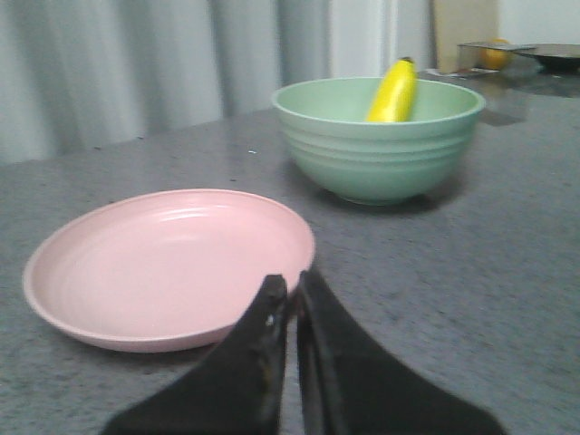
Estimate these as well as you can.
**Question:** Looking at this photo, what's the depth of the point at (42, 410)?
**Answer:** Estimated at 23.2 cm.

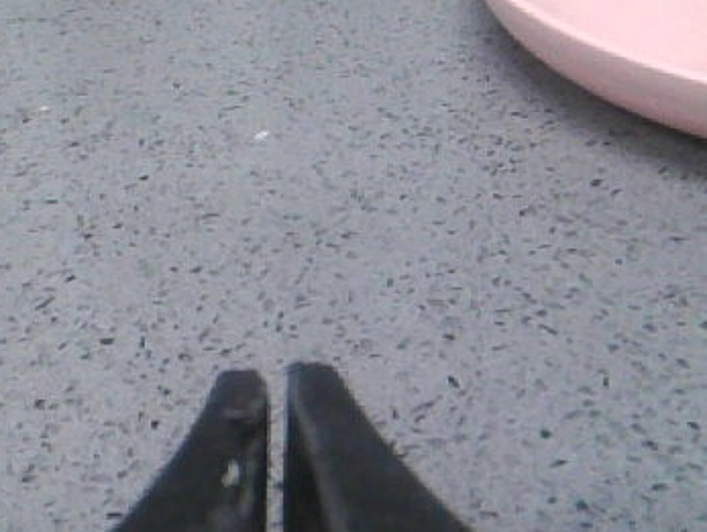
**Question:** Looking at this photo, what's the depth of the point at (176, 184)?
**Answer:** Estimated at 23.7 cm.

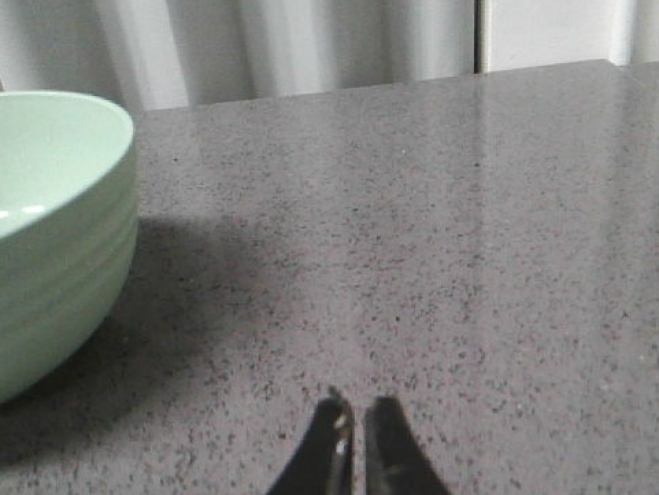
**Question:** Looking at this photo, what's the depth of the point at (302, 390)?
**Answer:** Estimated at 28.0 cm.

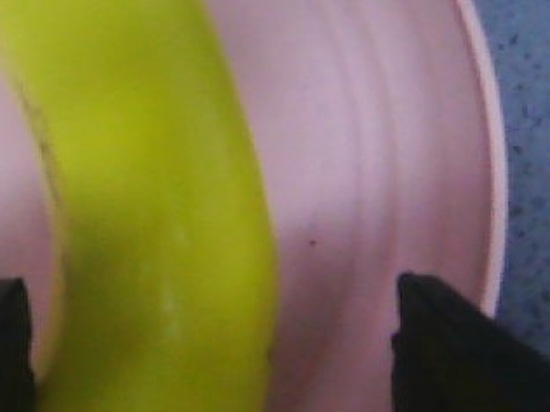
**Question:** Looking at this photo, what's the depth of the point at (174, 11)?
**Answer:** Estimated at 12.6 cm.

